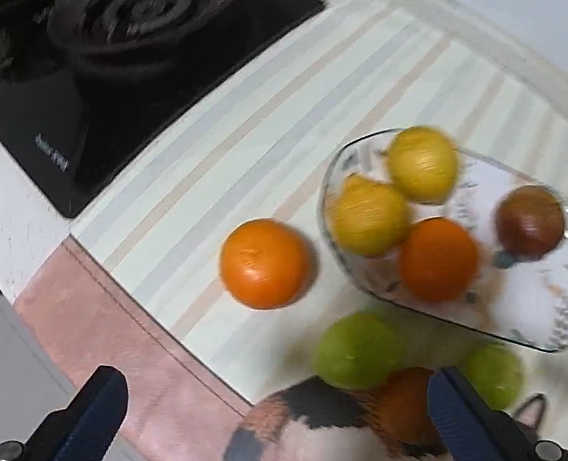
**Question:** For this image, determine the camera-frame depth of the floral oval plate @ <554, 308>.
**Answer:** about 11.4 inches

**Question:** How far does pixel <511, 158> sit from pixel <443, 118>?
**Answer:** about 3.4 inches

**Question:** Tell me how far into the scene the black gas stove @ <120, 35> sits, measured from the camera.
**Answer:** about 15.2 inches

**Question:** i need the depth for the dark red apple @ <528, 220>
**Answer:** about 10.5 inches

